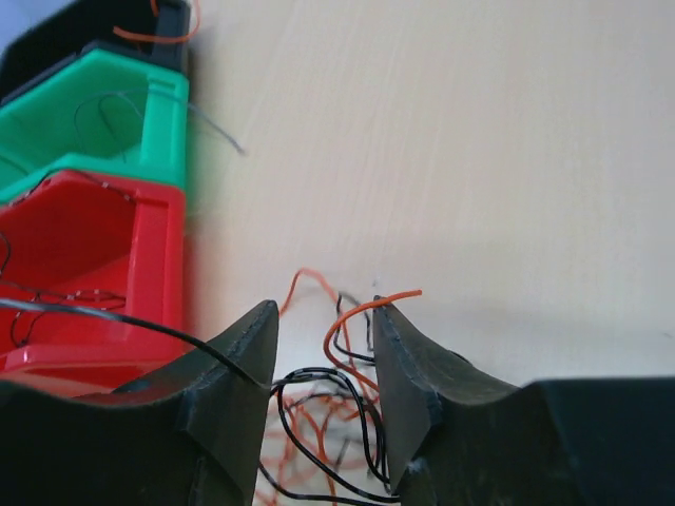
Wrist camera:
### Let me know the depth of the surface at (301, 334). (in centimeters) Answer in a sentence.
The z-distance from the camera to the surface at (301, 334) is 22 centimeters.

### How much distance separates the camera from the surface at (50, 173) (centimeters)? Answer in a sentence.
The surface at (50, 173) lies at roughly 25 centimeters from the camera.

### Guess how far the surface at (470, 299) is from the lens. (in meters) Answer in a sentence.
The surface at (470, 299) sits 0.20 meters from the camera.

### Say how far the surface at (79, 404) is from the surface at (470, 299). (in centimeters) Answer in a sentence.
The actual distance between the surface at (79, 404) and the surface at (470, 299) is close to 18 centimeters.

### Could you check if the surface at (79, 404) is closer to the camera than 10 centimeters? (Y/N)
Y

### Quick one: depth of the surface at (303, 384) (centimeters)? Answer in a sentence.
Along the camera's viewing axis, the surface at (303, 384) is 21 centimeters out.

